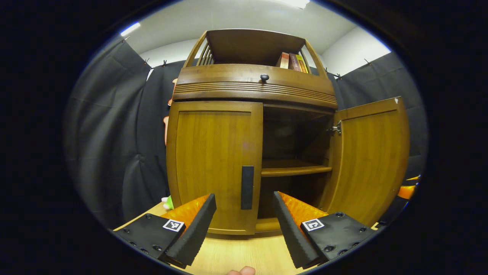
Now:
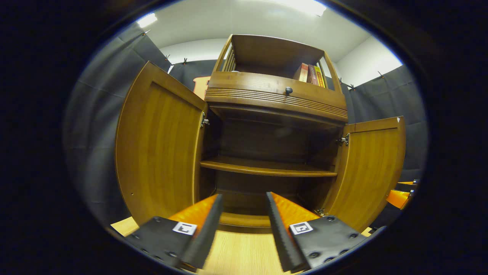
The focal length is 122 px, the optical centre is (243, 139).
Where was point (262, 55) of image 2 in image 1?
[240, 49]
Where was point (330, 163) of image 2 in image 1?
[323, 157]
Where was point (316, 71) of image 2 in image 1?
[298, 60]
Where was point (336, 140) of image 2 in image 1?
[327, 130]
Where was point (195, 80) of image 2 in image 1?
[174, 81]
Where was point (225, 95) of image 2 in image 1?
[194, 90]
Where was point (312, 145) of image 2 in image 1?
[301, 138]
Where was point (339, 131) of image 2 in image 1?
[329, 120]
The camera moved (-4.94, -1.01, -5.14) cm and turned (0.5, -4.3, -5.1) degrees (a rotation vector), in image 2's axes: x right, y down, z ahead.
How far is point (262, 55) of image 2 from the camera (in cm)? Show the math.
In image 1: (240, 49)
Lens distortion: too large to triangulate
Depth by eye ≈ 66.9 cm
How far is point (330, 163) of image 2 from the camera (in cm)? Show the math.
In image 1: (323, 157)
Lens distortion: too large to triangulate
Depth by eye ≈ 43.6 cm
